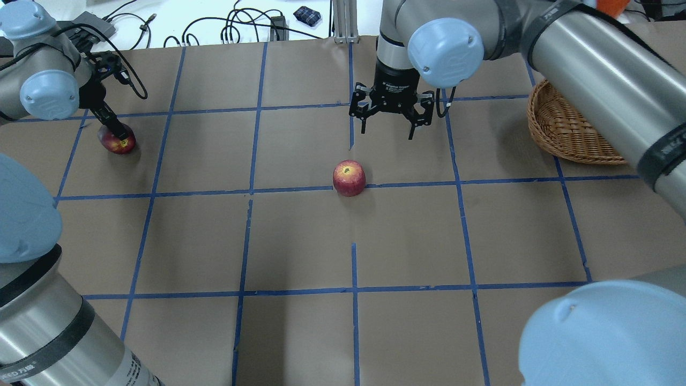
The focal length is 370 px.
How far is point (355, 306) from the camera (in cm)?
77.1
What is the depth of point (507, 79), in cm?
98.8
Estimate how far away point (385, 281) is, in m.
0.792
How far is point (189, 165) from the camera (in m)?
0.939
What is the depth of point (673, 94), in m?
0.304
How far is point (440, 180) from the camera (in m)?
0.875
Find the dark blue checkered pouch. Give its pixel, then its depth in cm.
(308, 16), 121.1 cm
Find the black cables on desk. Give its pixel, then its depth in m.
(244, 25), 1.229 m
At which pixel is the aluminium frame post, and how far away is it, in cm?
(344, 11), 97.3 cm
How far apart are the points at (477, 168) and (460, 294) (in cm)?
30.0
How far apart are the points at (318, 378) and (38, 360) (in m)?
0.480
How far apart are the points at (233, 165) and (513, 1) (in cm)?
70.2
